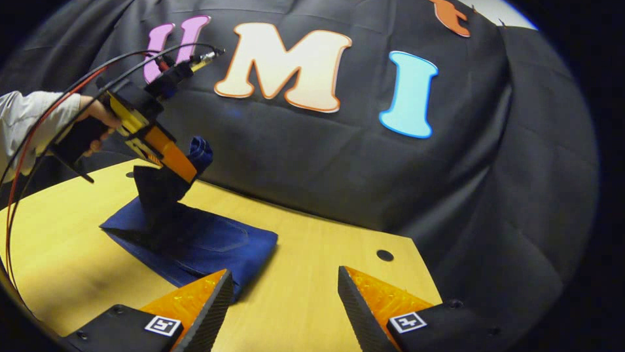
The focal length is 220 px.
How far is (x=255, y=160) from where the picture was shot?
0.593m

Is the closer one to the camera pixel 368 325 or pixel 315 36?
pixel 368 325

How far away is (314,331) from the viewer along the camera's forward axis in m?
0.256

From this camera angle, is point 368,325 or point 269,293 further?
point 269,293

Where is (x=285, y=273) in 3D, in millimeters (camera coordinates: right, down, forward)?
(-51, 222, 380)

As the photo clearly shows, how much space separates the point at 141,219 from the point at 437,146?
2.482 feet

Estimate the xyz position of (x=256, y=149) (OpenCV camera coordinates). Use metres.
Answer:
(-0.160, -0.088, 0.581)

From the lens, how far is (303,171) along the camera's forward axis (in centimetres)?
58.9

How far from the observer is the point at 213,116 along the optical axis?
0.554 m

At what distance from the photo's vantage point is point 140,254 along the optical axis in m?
0.273

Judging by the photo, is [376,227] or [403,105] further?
[376,227]

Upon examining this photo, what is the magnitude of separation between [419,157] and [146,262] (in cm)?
70.2

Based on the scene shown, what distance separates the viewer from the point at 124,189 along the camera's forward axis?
43.6 centimetres

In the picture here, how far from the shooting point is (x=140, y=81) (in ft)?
1.683

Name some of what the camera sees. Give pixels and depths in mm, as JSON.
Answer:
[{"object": "jeans", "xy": [209, 242], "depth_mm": 348}, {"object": "tabletop", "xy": [385, 255], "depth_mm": 517}, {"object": "black cloth wall", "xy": [326, 163], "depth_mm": 573}, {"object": "table", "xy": [300, 320], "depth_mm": 273}]

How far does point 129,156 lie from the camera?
65.0 centimetres

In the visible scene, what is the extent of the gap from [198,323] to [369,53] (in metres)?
0.640

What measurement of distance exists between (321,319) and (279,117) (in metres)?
0.537
